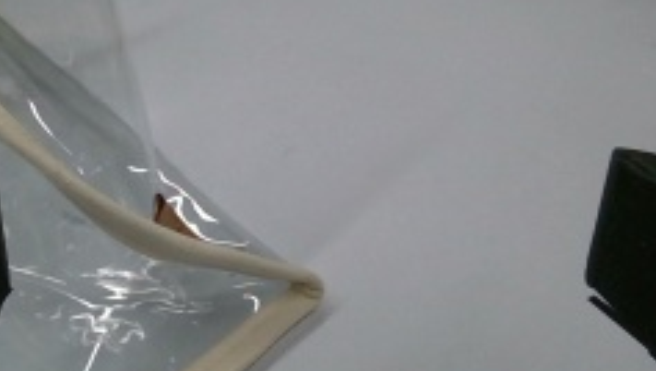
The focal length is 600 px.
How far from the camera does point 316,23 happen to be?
1.078 ft

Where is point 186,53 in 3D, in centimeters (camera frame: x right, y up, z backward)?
(-7.2, 6.7, -29.7)

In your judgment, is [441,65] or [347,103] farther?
[441,65]

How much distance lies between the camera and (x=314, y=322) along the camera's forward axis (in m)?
0.18

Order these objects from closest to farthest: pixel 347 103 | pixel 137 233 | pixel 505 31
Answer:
1. pixel 137 233
2. pixel 347 103
3. pixel 505 31

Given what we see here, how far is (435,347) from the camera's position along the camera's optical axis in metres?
0.18

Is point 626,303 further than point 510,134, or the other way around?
point 510,134

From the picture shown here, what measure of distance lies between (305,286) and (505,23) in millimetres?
217

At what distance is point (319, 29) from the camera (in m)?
0.32

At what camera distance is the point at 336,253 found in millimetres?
205

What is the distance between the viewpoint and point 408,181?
235 mm

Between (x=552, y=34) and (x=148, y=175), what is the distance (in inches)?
8.89

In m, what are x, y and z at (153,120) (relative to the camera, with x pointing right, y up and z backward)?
(-0.076, 0.028, -0.255)

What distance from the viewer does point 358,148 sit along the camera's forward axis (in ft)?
0.81

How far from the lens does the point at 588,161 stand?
250mm

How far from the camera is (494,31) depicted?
1.078ft

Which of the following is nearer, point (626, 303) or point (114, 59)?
point (626, 303)

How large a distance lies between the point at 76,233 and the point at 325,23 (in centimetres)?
18.8

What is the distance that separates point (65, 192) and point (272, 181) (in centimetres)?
10.5

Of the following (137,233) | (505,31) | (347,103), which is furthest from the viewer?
(505,31)

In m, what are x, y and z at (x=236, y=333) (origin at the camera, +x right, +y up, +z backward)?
(-0.026, -0.042, -0.169)

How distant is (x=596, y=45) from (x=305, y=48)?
0.487ft
